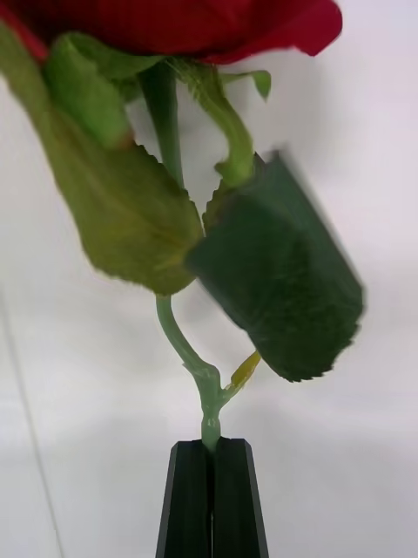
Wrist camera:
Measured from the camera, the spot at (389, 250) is 14.9 centimeters away.
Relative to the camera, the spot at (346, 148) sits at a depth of 14.0 centimeters.
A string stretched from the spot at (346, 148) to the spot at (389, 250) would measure 4.8 centimeters.
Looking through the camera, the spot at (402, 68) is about 13.0 centimeters away.
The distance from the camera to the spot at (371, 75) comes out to 13.2 centimeters.
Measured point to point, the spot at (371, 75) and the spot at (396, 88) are 1.1 centimeters apart.
